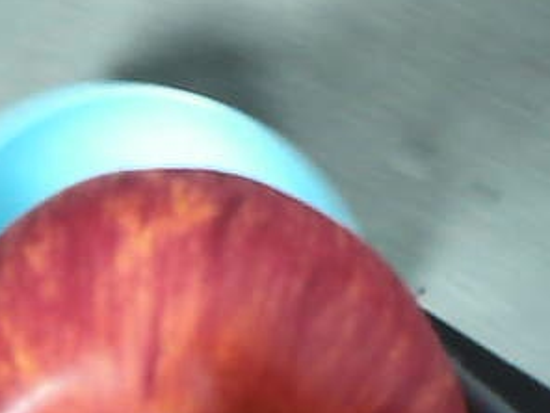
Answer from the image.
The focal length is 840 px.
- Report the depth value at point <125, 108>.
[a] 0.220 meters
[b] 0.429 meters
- a
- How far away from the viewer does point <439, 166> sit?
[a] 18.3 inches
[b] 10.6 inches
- b
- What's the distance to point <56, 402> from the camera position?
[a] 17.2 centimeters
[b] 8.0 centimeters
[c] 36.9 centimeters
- b
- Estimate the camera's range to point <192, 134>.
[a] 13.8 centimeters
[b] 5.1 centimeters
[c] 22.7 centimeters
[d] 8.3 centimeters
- c
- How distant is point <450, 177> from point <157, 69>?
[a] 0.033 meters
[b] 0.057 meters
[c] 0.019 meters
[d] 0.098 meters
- d
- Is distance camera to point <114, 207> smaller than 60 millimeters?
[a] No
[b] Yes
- a
